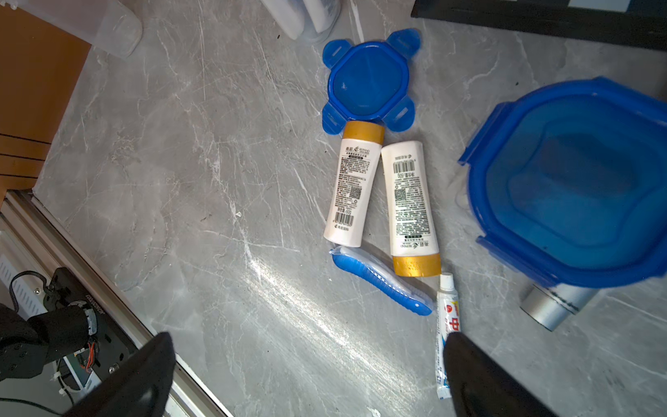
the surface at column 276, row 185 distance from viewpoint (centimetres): 32.7
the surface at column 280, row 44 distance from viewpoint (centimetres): 32.8
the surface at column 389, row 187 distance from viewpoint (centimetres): 27.4
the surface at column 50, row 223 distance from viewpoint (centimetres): 43.5
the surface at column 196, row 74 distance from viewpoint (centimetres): 35.9
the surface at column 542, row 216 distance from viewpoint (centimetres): 13.4
